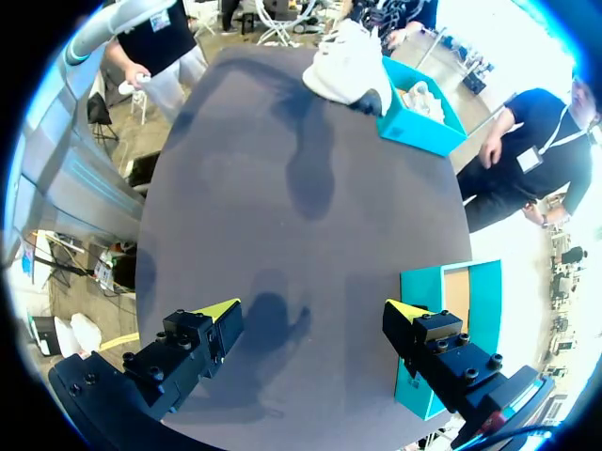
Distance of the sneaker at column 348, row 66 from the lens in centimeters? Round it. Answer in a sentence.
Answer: In this image, the depth of the sneaker at column 348, row 66 is roughly 15 centimeters.
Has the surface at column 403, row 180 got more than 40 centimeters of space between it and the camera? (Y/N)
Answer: Y.
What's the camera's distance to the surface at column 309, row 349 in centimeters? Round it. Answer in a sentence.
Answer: Seen from the camera, the surface at column 309, row 349 lies at a depth of 37 centimeters.
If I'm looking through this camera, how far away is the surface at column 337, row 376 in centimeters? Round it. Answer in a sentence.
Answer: The surface at column 337, row 376 is at a depth of 36 centimeters.
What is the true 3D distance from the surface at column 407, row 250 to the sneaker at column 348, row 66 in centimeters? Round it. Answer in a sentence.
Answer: Measured in 3D, the distance from the surface at column 407, row 250 to the sneaker at column 348, row 66 is 43 centimeters.
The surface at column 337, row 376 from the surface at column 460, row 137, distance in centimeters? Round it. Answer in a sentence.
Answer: The real-world distance between the surface at column 337, row 376 and the surface at column 460, row 137 is approximately 79 centimeters.
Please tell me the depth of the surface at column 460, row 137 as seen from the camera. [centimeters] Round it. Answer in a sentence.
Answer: From the viewpoint of this photo, the surface at column 460, row 137 is 47 centimeters away.
